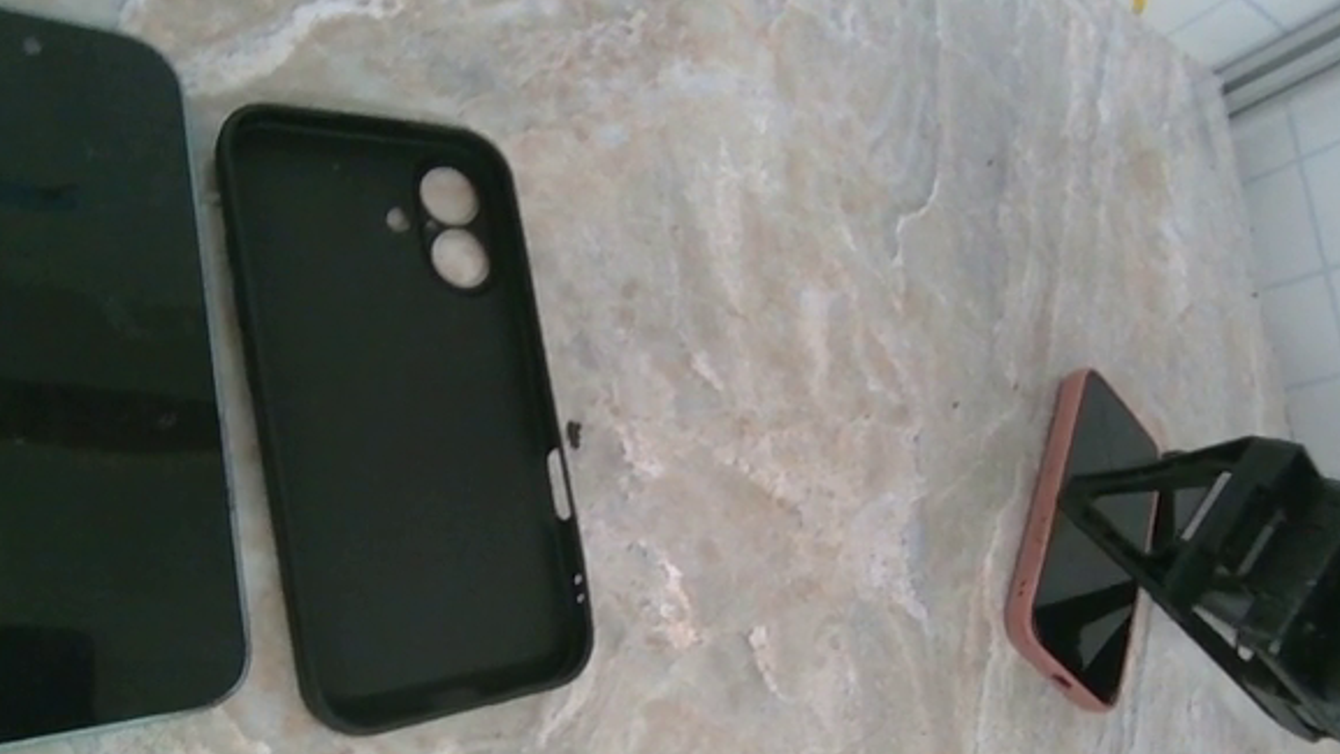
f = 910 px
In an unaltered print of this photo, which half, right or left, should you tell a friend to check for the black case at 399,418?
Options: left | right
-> left
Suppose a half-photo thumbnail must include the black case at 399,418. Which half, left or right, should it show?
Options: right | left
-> left
